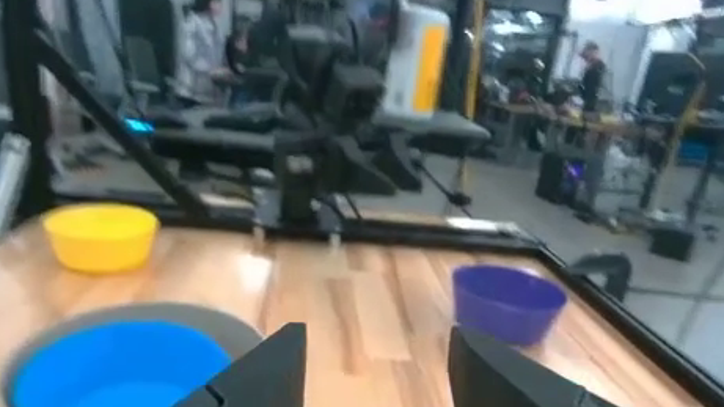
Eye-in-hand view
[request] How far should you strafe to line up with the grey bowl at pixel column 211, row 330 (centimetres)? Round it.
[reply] Left 11 centimetres
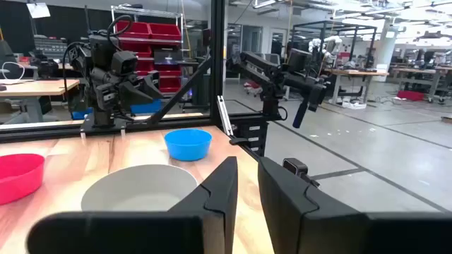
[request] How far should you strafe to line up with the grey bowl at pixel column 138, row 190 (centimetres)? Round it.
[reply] Left 17 centimetres
